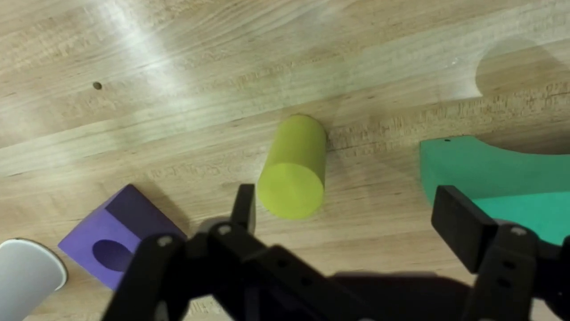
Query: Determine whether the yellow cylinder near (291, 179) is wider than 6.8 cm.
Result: no
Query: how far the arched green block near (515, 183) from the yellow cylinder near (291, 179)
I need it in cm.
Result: 11.9 cm
